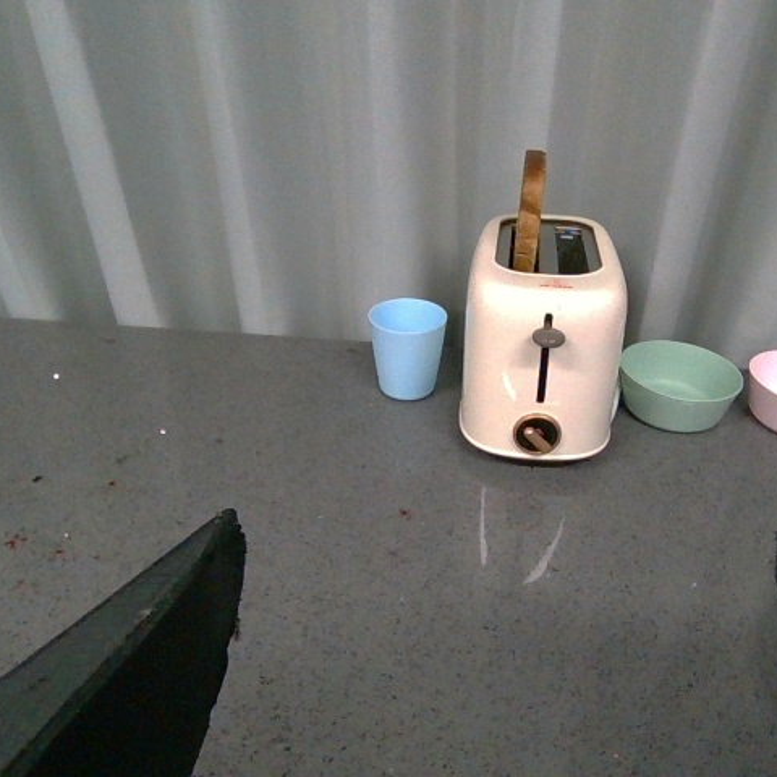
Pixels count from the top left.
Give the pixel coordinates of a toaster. column 543, row 347
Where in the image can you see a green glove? I don't see a green glove.
